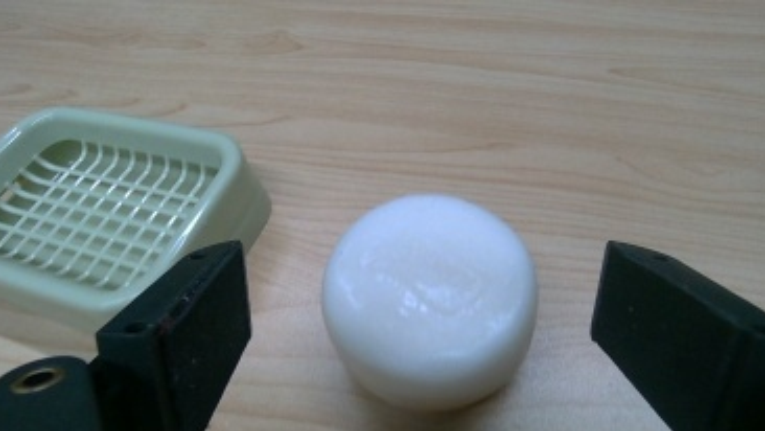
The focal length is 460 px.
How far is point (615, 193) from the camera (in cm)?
18.6
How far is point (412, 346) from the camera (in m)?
0.120
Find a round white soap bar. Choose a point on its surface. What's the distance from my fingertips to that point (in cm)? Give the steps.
Where the fingertips would meet: at (419, 277), depth ≈ 11.2 cm
Round white soap bar: at (429, 302), depth ≈ 12.5 cm
Ahead = object depth - fingertip depth = 12.5 - 11.2 = 1.3 cm
Right of the fingertips ≈ 0.4 cm
Down from the fingertips ≈ 0.8 cm
Straight-line distance = √(ahead² + right² + down²) = √(1.3² + 0.4² + 0.8²) = 1.6 cm
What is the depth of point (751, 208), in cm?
17.5
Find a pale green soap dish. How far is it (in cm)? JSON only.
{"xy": [99, 214], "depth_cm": 19.2}
